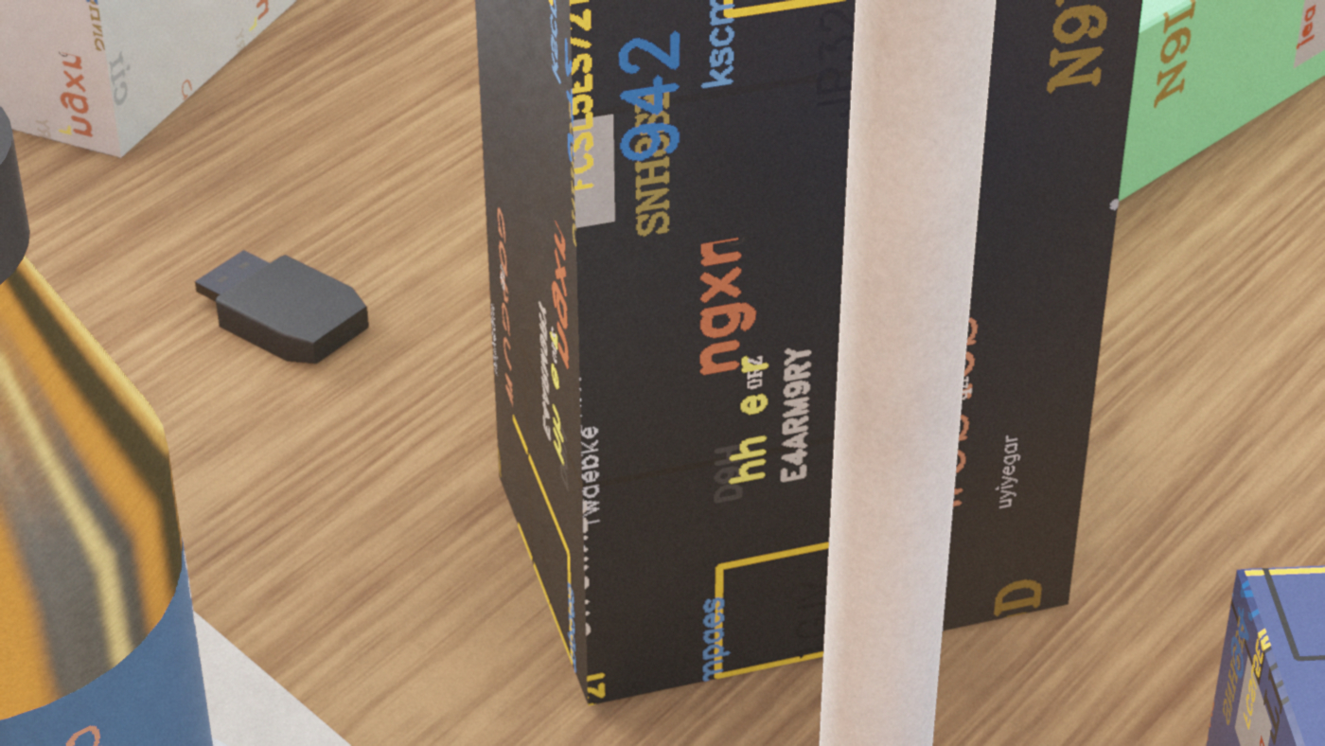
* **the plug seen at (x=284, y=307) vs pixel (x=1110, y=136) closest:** pixel (x=1110, y=136)
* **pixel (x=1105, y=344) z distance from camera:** 53 centimeters
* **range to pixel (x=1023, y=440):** 44 centimeters
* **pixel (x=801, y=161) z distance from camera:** 39 centimeters
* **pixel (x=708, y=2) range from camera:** 37 centimeters
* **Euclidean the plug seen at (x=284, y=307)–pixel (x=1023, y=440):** 16 centimeters
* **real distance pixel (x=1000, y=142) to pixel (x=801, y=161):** 3 centimeters
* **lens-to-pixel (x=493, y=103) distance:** 44 centimeters
